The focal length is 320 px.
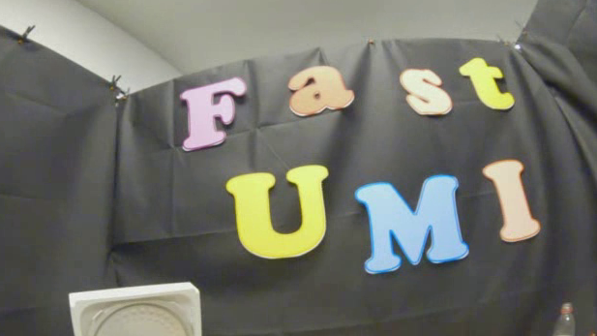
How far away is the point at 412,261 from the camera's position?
0.903 meters

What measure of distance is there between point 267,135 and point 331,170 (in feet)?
0.970

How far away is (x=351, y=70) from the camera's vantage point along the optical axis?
1.223 m

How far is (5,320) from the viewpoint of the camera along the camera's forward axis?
47.4 cm

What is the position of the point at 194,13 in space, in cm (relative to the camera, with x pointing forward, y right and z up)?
(241.1, -83.8, 167.5)

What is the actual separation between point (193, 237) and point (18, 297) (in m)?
0.674

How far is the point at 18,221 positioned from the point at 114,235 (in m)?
0.468

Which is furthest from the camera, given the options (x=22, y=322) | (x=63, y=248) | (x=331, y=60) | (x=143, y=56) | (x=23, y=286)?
(x=143, y=56)

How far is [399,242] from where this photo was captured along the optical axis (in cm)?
94.1

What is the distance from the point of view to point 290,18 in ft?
8.446

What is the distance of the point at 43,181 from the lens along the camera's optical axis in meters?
0.824

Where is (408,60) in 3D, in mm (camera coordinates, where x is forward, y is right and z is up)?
(1187, 477, 530)

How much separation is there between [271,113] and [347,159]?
0.373 meters

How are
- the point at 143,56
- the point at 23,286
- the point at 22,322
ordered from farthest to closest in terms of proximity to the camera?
the point at 143,56 → the point at 23,286 → the point at 22,322

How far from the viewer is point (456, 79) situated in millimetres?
1106

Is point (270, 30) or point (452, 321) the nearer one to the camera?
point (452, 321)

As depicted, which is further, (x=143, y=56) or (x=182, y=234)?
(x=143, y=56)

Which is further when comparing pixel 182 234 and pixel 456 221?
pixel 182 234

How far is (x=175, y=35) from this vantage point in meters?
2.659

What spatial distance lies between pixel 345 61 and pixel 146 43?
2.426m

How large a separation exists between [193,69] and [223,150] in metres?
2.522

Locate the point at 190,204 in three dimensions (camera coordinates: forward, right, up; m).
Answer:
(1.108, -0.409, -0.151)

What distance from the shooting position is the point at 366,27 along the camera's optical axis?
103.41 inches
